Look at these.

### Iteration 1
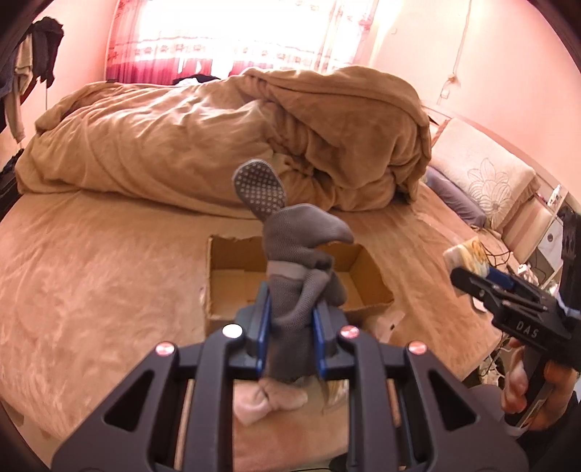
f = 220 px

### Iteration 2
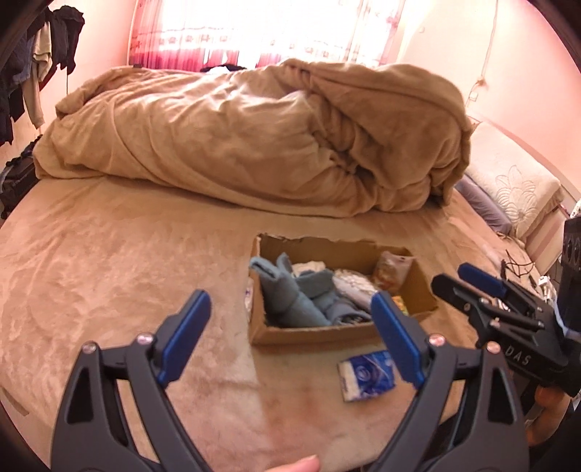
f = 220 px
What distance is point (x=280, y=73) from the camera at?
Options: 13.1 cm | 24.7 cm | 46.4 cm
46.4 cm
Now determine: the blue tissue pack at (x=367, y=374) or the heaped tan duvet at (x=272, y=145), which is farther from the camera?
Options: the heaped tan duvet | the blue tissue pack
the heaped tan duvet
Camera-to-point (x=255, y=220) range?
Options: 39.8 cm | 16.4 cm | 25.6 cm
39.8 cm
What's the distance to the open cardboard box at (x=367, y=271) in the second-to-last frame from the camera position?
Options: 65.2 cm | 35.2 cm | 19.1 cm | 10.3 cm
35.2 cm
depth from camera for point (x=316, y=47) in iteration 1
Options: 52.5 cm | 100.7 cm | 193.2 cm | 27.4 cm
193.2 cm
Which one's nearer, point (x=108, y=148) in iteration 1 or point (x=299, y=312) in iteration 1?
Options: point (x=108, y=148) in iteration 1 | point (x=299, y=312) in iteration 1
point (x=299, y=312) in iteration 1
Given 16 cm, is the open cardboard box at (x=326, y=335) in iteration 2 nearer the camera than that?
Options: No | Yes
No
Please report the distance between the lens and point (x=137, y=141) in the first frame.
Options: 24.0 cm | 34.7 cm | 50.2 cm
34.7 cm
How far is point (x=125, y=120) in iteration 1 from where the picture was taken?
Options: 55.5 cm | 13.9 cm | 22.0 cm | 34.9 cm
34.9 cm
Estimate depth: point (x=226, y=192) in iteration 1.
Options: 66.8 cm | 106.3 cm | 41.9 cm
41.9 cm
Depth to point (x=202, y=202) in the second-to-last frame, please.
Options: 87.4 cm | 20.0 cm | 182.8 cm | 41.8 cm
41.8 cm
